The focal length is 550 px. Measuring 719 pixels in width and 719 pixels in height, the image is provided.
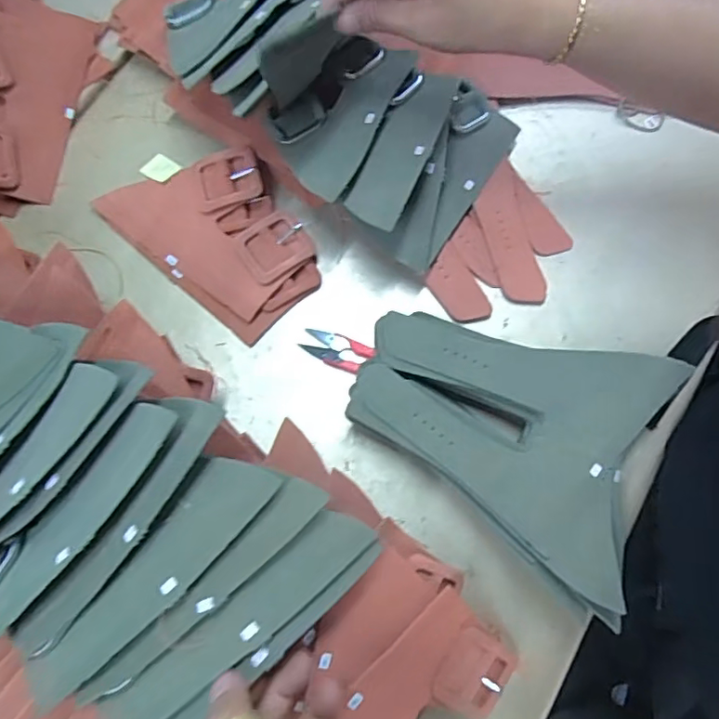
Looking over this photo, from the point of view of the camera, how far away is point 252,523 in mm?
276

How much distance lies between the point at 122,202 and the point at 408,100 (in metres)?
0.232

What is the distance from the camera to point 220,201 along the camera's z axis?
0.417 m

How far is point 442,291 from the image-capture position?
0.412 m

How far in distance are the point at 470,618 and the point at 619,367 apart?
0.598 feet

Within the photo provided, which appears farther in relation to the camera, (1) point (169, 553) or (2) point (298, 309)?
(2) point (298, 309)

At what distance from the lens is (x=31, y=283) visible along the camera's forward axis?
33.8 cm

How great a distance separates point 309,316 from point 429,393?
0.113 meters

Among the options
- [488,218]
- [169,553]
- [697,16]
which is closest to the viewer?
[169,553]

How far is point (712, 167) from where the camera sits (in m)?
0.436

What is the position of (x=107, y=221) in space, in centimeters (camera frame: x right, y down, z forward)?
(-19.6, -10.7, 42.5)

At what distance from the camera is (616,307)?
0.408 m

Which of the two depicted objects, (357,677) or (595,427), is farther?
(595,427)

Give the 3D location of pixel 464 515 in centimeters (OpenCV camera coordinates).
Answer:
(7.3, 10.8, 38.0)

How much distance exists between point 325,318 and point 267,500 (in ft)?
0.559

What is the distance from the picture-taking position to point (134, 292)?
16.59 inches

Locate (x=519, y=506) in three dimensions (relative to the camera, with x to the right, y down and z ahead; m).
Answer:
(0.098, 0.090, 0.334)

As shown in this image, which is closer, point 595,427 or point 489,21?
point 489,21

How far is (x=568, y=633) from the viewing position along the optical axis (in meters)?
0.350

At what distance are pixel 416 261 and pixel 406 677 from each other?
0.268 meters

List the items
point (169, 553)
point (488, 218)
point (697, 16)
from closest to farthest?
point (169, 553) → point (697, 16) → point (488, 218)

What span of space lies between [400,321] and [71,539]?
0.228 meters

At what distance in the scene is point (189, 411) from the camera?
0.276 meters
